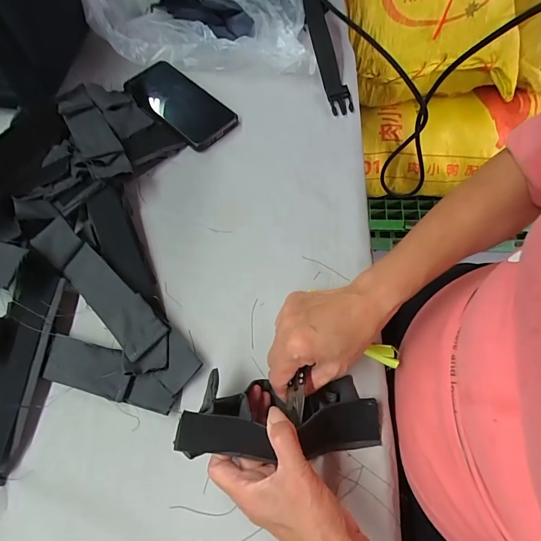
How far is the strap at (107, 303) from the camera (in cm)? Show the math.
Edges: (49, 225), (165, 367)
True size across the view ≈ 19.4 cm
Size in the image = √((165 − 49)² + (367 − 225)²) = 183 px
Focal length ≈ 350 px
Distance = focal length × true size / size in the image = 350 × 19.4 / 183 = 37.1 cm
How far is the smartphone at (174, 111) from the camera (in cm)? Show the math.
Edges: (141, 72), (223, 136)
True size across the view ≈ 14.5 cm
Size in the image = √((223 − 141)² + (136 − 72)²) = 104 px
Distance = focal length × true size / size in the image = 350 × 14.5 / 104 = 48.8 cm
